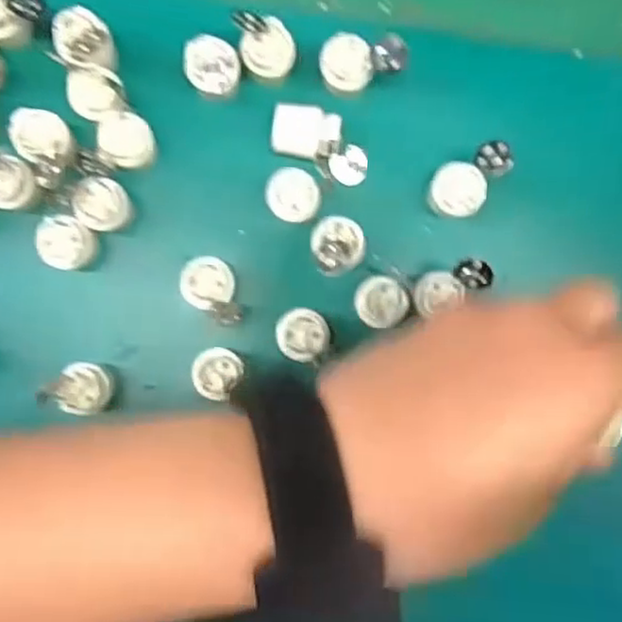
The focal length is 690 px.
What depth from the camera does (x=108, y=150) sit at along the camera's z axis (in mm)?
286

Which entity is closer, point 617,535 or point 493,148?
point 493,148

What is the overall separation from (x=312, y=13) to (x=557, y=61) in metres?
0.11

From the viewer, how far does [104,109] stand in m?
0.28

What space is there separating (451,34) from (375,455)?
0.715 feet

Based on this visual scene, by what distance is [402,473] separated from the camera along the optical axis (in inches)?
7.21

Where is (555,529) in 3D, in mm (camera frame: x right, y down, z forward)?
(123, 110, 347)

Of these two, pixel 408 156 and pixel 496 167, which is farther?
pixel 408 156

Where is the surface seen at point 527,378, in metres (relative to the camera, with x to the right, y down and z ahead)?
(0.061, 0.019, 0.196)

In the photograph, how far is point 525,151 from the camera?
33.1cm

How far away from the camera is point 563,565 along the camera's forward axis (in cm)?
34.1

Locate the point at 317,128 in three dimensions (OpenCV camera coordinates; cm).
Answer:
(0.3, -7.7, 29.6)

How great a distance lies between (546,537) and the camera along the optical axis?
1.143ft

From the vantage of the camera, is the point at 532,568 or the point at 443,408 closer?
the point at 443,408

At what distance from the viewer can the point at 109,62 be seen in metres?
0.29

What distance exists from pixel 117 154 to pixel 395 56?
0.12 metres

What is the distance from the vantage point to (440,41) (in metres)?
0.32

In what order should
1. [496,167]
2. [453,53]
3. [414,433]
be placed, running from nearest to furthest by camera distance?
1. [414,433]
2. [496,167]
3. [453,53]

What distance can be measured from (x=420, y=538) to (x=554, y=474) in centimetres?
4.8

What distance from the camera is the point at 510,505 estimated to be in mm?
195

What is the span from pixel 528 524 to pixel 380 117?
0.20m

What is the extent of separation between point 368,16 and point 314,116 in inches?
2.39

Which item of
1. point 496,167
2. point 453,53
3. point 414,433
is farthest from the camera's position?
point 453,53
